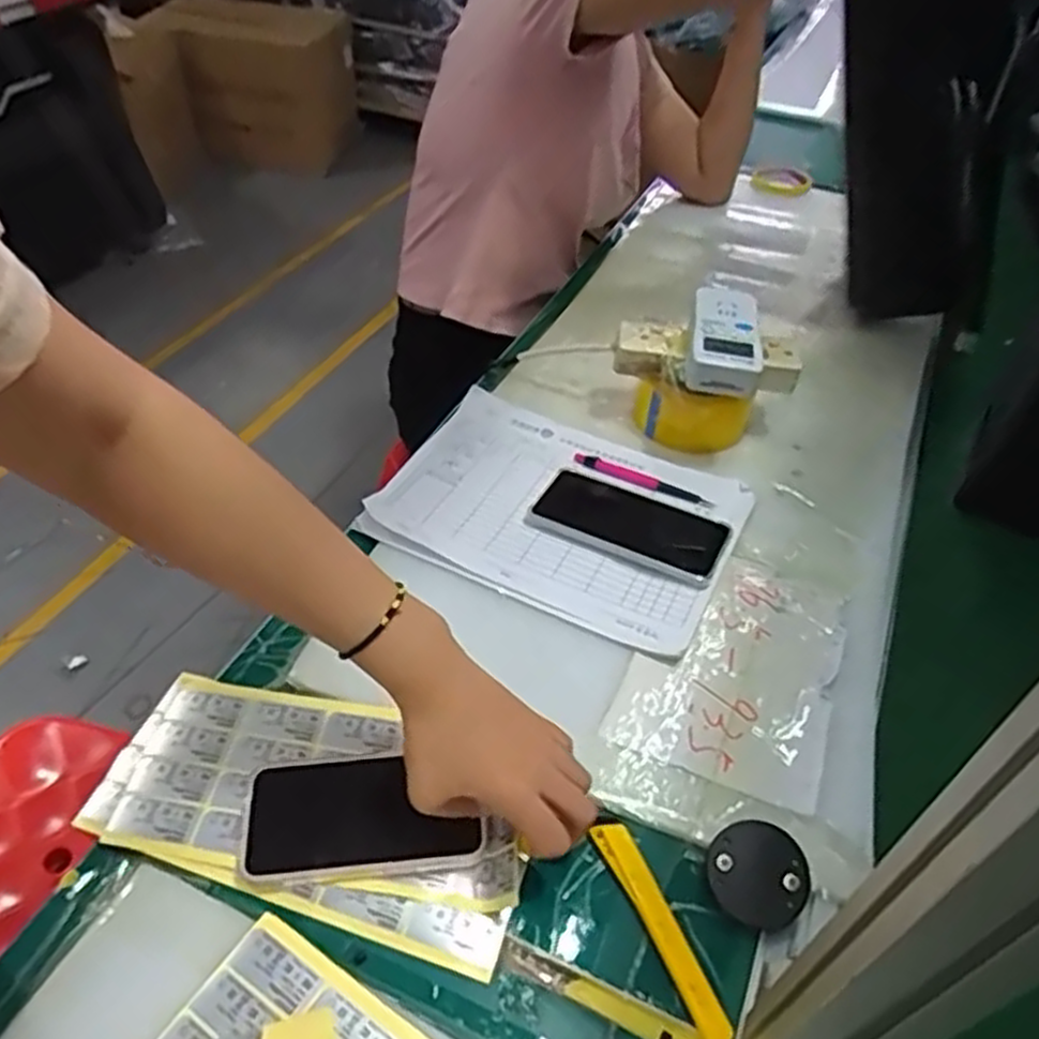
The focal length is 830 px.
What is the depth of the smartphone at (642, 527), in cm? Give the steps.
Edge pixels: (540, 493), (719, 558)
True span across the line of sight ≈ 16.2 cm
Apparent span = √((719 − 540)² + (558 − 493)²) = 190 px
Distance from the camera = focal length × true span ÷ apparent span = 830 × 16.2 ÷ 190 = 70.8 cm
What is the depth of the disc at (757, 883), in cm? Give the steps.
Edge pixels: (757, 820), (757, 931)
True span across the line of sight ≈ 6.7 cm
Apparent span = 931 − 820 = 111 px
Distance from the camera = focal length × true span ÷ apparent span = 830 × 6.7 ÷ 111 = 50.1 cm
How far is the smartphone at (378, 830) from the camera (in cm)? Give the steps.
Edge pixels: (241, 844), (486, 822)
True span across the line of sight ≈ 15.5 cm
Apparent span = √((486 − 241)² + (844 − 822)²) = 246 px
Distance from the camera = focal length × true span ÷ apparent span = 830 × 15.5 ÷ 246 = 52.3 cm
